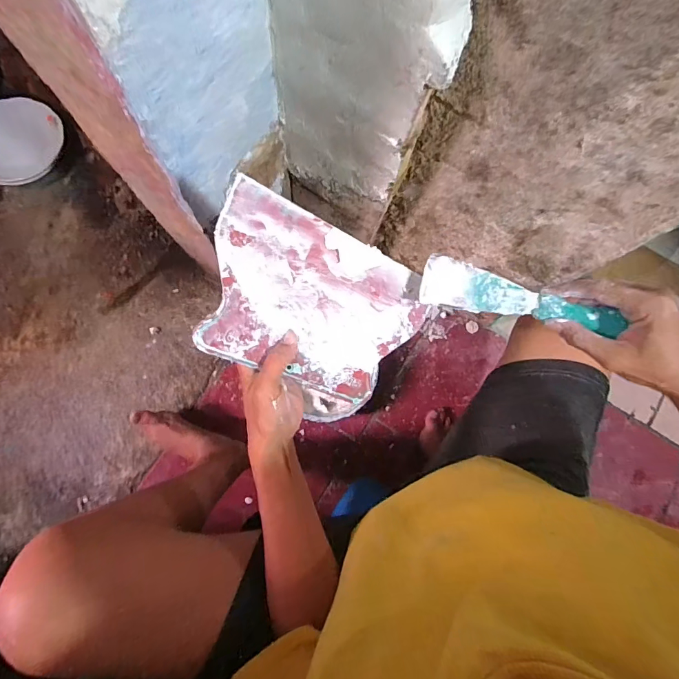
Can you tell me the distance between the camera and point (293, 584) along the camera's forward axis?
1.191ft

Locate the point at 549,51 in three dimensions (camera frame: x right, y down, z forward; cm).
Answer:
(17.4, -23.9, 32.8)

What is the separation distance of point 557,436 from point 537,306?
262 millimetres

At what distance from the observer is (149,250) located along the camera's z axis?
33.44 inches

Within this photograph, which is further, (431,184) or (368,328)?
(431,184)

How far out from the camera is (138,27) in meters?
0.271

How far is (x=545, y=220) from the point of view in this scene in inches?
19.48

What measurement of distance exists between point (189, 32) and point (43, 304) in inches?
28.28

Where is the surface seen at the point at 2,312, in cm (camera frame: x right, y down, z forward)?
(-68.2, -5.4, 80.0)

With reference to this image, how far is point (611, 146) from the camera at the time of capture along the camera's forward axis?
36.7 cm

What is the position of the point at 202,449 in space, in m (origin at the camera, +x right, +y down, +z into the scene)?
(-0.227, 0.181, 0.653)

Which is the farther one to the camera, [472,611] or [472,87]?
[472,87]

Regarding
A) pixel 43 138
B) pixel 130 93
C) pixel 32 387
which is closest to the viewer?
pixel 130 93

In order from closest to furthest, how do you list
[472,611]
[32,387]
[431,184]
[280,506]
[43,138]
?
1. [472,611]
2. [280,506]
3. [431,184]
4. [32,387]
5. [43,138]

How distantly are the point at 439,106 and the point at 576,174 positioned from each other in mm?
163

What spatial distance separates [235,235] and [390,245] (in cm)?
48.9

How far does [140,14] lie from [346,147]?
10.99 inches

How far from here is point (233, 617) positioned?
14.41 inches

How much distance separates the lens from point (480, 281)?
1.203 ft

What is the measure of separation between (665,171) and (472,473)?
0.333 m

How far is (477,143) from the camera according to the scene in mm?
450

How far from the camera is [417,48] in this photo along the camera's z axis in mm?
338

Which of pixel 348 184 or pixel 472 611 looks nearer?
pixel 472 611
